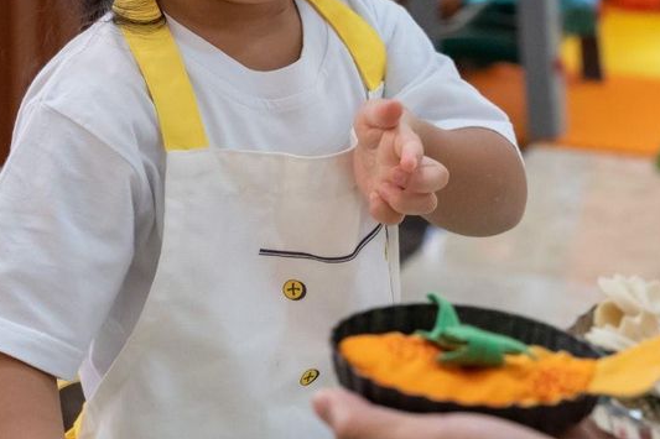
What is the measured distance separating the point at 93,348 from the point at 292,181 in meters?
0.17

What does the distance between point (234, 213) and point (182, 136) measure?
0.06 m

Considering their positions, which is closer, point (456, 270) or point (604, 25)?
point (456, 270)

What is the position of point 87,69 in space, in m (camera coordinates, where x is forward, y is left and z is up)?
(1.16, 0.15, 0.10)

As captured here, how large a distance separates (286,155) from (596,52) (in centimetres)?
368

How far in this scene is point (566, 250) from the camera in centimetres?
354

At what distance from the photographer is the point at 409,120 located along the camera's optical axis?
1217 millimetres

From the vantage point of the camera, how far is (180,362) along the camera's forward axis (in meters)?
1.18

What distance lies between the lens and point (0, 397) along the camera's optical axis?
3.59 ft

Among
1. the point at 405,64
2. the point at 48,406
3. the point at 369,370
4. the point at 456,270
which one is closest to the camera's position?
the point at 369,370

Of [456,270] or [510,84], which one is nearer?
[456,270]

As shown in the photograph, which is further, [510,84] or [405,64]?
[510,84]

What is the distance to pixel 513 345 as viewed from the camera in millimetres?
898

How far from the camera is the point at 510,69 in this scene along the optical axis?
494cm

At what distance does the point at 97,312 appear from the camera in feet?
3.70

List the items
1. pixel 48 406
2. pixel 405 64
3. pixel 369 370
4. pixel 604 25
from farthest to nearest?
pixel 604 25
pixel 405 64
pixel 48 406
pixel 369 370

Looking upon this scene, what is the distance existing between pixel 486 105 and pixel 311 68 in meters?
0.14

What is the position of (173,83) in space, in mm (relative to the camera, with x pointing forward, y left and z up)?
(1172, 100, 88)

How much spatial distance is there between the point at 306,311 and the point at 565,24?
3407 mm

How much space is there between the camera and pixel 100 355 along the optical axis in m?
1.22

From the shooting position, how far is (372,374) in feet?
2.80

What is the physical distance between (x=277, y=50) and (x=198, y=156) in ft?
0.43

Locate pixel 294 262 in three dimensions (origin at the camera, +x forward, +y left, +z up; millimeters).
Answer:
(1207, 24, -29)
